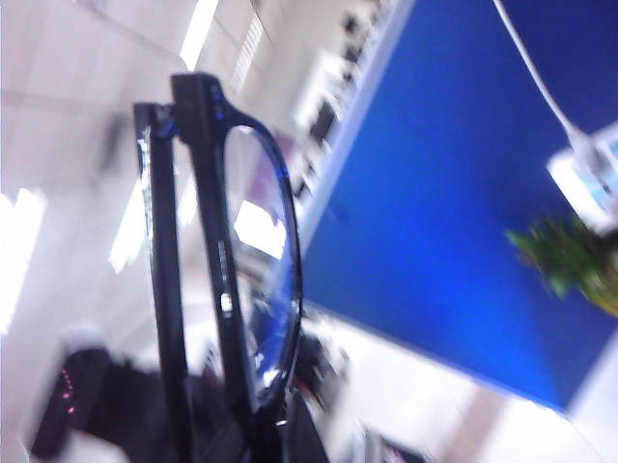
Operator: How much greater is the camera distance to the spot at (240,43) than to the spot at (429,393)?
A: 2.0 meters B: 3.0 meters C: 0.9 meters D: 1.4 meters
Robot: A
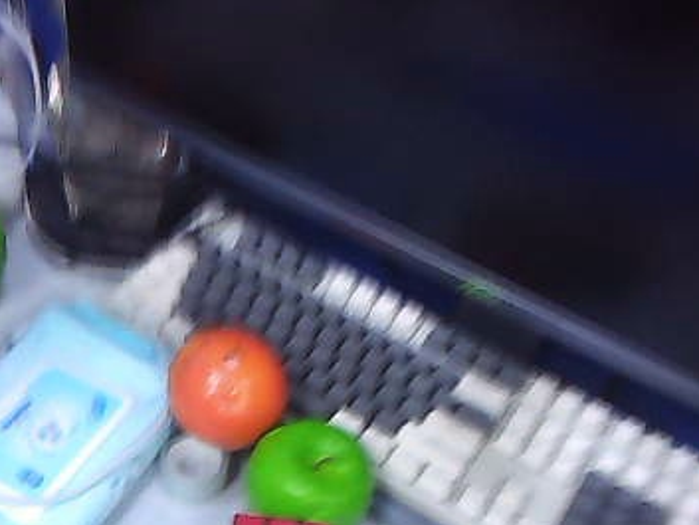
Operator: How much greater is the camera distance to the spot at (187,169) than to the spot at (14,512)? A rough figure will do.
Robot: 0.2 meters
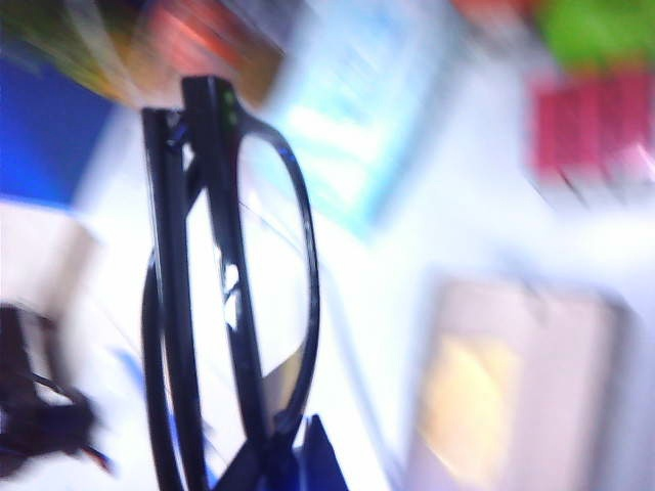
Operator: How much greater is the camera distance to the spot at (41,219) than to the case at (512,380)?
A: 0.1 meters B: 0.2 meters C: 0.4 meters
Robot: C
